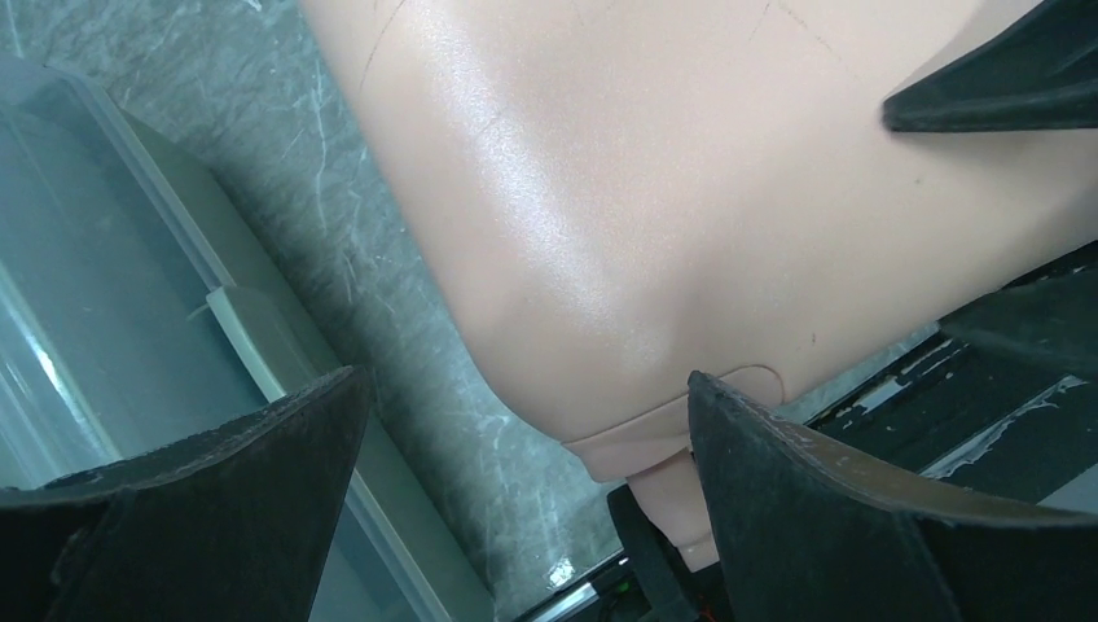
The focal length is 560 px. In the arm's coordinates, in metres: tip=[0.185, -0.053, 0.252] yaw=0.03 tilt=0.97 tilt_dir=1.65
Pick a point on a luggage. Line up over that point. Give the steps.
Luggage: pixel (623, 195)
Where the gripper would land: (534, 377)
Error right in the picture ≈ 0.028 m
Error up in the picture ≈ 0.055 m
Picture right, in the arm's axes = (cos(yaw), sin(yaw)) = (cos(0.03), sin(0.03)) = (1.000, 0.030)
Picture up, in the arm's axes = (-sin(yaw), cos(yaw)) = (-0.030, 1.000)
Move = error right · picture right + error up · picture up = 0.028 · (1.000, 0.030) + 0.055 · (-0.030, 1.000) = (0.026, 0.056) m
Goal = tip + move = (0.185, -0.053) + (0.026, 0.056) = (0.211, 0.003) m
Distance to move = √(0.026² + 0.056²) = 0.062 m
Lined up to begin with (within 0.02 m)? 0.062 ≥ 0.02, so no
